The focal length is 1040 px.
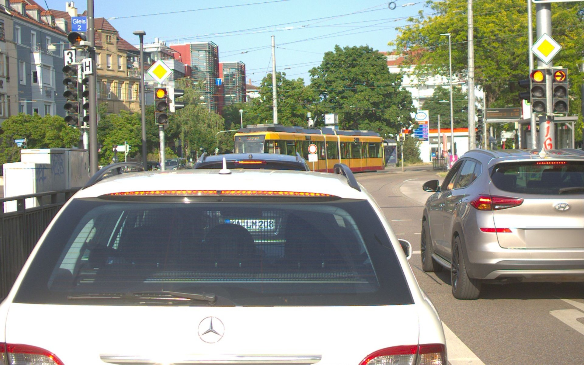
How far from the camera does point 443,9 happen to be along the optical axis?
73.9 metres

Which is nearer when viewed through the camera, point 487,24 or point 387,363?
point 387,363

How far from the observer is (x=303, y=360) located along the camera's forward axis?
3365mm

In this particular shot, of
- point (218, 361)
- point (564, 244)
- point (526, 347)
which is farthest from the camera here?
point (564, 244)

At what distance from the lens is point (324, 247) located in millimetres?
3604

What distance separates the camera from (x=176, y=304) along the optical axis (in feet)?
11.3

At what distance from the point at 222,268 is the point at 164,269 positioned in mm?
217

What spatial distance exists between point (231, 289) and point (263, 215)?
0.34 metres

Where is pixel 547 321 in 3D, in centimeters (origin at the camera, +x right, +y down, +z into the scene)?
(251, 138, 1015)

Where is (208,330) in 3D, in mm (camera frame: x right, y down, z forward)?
(-264, 486, 3375)

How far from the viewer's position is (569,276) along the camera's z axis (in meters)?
10.4

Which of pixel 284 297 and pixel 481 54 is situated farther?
pixel 481 54

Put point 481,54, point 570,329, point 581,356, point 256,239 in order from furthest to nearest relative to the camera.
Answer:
point 481,54 > point 570,329 > point 581,356 > point 256,239

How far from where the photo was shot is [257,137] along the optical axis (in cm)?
6107

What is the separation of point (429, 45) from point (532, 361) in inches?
2500

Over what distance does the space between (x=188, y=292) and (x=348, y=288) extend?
556 mm

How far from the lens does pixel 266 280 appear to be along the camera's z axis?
358 cm

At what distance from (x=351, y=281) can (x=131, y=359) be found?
3.18 ft

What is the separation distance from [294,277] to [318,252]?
430mm

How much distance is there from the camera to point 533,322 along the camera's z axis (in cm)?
997

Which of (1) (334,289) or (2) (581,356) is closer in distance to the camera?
(1) (334,289)

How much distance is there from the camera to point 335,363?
132 inches

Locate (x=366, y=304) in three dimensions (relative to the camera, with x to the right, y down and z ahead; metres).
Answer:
(0.26, 0.42, 3.52)
